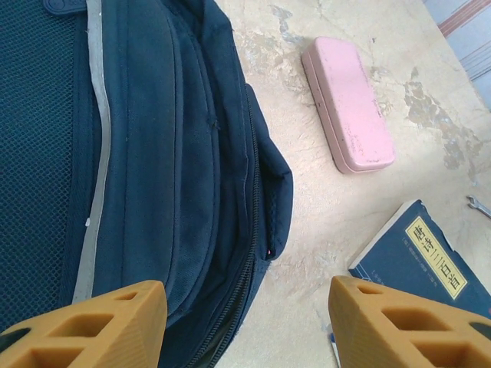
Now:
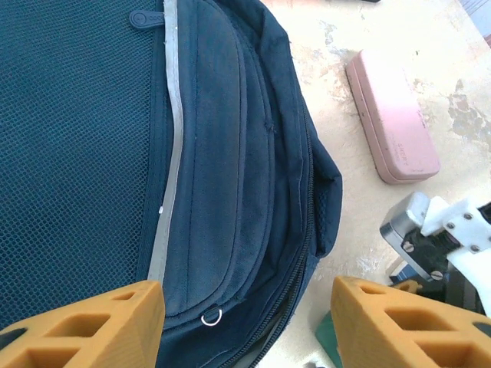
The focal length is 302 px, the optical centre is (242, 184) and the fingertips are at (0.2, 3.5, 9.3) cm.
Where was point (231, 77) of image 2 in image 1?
[165, 70]
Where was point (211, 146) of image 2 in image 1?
[145, 148]
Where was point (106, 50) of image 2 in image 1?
[15, 41]
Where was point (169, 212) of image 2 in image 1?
[96, 225]
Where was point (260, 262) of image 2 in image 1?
[206, 269]
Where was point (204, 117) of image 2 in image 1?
[136, 116]
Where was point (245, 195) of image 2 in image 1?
[186, 199]
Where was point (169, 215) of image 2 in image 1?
[97, 228]
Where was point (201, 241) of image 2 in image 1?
[136, 254]
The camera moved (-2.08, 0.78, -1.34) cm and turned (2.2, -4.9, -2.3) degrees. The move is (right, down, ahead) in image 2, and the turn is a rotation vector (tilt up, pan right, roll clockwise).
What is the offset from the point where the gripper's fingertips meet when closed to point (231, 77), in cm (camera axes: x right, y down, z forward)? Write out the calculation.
Same point in image 1: (165, 70)
Lens distortion: small
Without the rotation = (165, 70) rotated by (-2.2, 4.9, 2.3) degrees = (197, 82)
Shift in x = 197 - 231 = -34 px
Pixels from centre = 197 - 242 = -45 px
Depth = (focal length * move right - pixels from centre * move ahead) / shift = (302 * (-2.08) - (-45) * (-1.34)) / (-34) = (-628.16 - 60.3) / (-34) = -688.46 / (-34) = 20.2 cm
Right of the camera = (x - centre x) * depth / focal length = (231 - 242) * 20.2 / 302 = -0.7 cm
Down from the camera = (y - centre y) * depth / focal length = (77 - 184) * 20.2 / 302 = -7.2 cm
Offset = (right, down, depth) - fingertips = (-0.7, -7.2, 20.2) - (0.2, 3.5, 9.3) = (-0.9, -10.7, 10.9) cm
Would closing now pinch that exact spot? no
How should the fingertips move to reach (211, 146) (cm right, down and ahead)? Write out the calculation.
Same point in image 1: (145, 148)
Lens distortion: small
Without the rotation = (145, 148) rotated by (-2.2, 4.9, 2.3) degrees = (174, 157)
Shift in x = 174 - 211 = -37 px
Pixels from centre = 174 - 242 = -68 px
Depth = (focal length * move right - pixels from centre * move ahead) / shift = (302 * (-2.08) - (-68) * (-1.34)) / (-37) = (-628.16 - 91.12) / (-37) = -719.28 / (-37) = 19.4 cm
Right of the camera = (x - centre x) * depth / focal length = (211 - 242) * 19.4 / 302 = -2.0 cm
Down from the camera = (y - centre y) * depth / focal length = (146 - 184) * 19.4 / 302 = -2.4 cm
Offset = (right, down, depth) - fingertips = (-2.0, -2.4, 19.4) - (0.2, 3.5, 9.3) = (-2.2, -5.9, 10.1) cm
Would closing now pinch that exact spot? no
